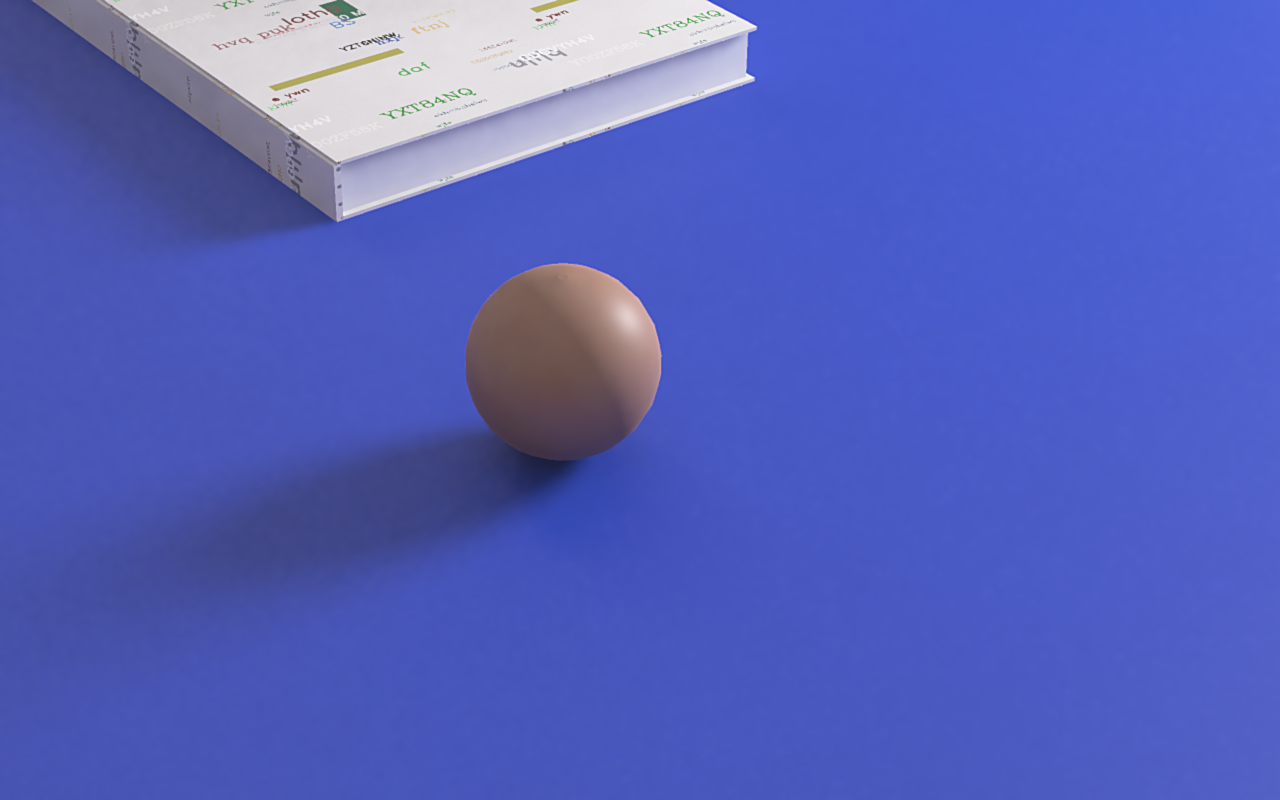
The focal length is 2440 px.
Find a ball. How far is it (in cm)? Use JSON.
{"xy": [562, 362], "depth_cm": 51.1}
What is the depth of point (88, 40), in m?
0.716
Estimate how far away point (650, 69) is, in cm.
67.6
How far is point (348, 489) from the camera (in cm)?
52.8
